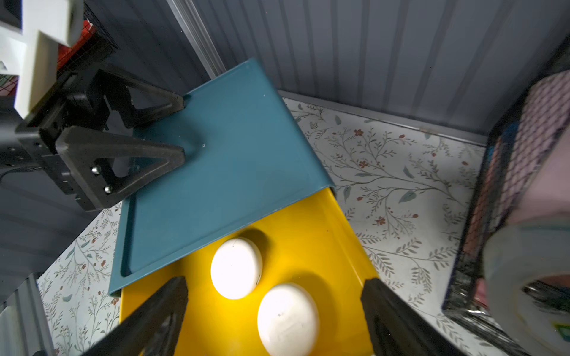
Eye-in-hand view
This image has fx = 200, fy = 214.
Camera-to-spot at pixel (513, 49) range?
approximately 257 mm
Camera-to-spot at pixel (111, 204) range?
approximately 168 mm
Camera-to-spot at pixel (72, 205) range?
approximately 522 mm
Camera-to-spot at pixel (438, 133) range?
approximately 372 mm
